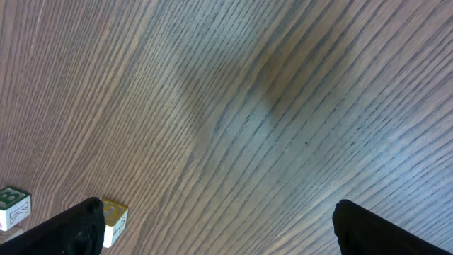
right shift needed to reach the block at x=15, y=197? (yes/no)
no
Distance from the jaw tips to the block at x=15, y=197 along the approach axis? Give it in cm.
around 12.7 cm
